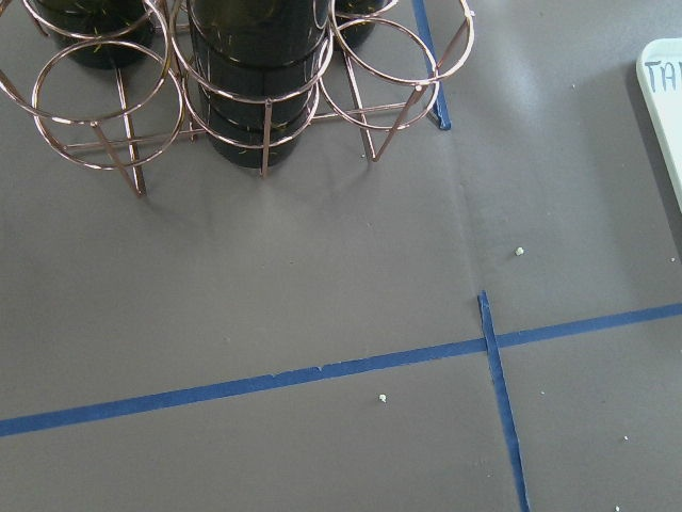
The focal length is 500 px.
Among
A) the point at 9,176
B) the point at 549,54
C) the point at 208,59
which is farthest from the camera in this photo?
the point at 549,54

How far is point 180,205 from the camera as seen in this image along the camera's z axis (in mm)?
356

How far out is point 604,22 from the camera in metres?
0.47

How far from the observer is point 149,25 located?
350 mm

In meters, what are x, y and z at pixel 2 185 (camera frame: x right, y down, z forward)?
(-0.230, -0.050, 0.335)

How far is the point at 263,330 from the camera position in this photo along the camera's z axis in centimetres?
35.0

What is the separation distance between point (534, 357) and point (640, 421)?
0.10 metres

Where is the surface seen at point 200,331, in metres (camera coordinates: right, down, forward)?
(-0.097, 0.050, 0.342)

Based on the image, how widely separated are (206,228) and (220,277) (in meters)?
0.04

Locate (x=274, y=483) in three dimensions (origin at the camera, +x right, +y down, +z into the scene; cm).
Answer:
(-4.5, 15.0, 33.1)

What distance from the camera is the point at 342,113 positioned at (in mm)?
339

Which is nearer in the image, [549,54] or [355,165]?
[355,165]

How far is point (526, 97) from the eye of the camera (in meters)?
0.43

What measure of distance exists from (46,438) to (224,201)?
19.2 cm

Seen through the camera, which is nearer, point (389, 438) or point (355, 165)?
point (389, 438)

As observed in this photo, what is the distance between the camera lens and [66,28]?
12.50 inches

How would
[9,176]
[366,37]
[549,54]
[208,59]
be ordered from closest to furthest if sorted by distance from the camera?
[208,59] < [9,176] < [366,37] < [549,54]

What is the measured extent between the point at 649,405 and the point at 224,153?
1.271 feet

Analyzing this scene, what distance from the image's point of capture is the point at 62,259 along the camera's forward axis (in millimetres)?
333

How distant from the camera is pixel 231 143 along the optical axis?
12.65 inches

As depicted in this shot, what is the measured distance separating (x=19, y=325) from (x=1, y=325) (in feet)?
0.04

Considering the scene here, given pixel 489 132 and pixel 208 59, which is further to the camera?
pixel 489 132

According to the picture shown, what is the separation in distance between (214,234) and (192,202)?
2.9cm
